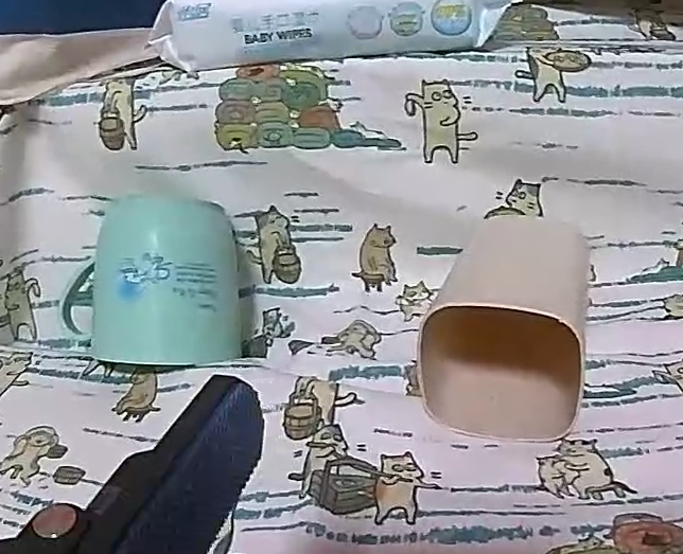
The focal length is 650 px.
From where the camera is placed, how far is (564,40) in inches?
16.48

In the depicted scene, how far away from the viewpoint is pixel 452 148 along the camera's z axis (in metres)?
0.38

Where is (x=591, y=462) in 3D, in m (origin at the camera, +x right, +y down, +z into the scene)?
(0.100, 0.080, 0.252)

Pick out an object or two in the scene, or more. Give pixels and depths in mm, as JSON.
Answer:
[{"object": "green cup", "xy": [164, 282], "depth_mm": 339}, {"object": "beige cup", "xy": [504, 335], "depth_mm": 312}]

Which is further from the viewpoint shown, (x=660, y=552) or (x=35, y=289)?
(x=35, y=289)

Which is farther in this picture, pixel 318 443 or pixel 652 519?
pixel 318 443

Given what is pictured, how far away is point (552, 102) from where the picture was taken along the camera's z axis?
357 millimetres

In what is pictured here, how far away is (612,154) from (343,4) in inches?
7.32

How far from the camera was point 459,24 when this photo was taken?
35.0 cm

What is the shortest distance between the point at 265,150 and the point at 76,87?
0.447 feet

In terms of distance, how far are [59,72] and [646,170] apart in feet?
1.26

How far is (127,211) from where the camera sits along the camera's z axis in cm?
35.6

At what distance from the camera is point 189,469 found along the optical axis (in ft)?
0.31

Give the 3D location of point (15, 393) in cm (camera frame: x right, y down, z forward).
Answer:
(-19.5, 7.1, 34.5)

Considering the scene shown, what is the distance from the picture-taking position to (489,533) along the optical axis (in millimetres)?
225

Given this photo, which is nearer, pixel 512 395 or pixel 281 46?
pixel 512 395

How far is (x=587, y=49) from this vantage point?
35.6 centimetres
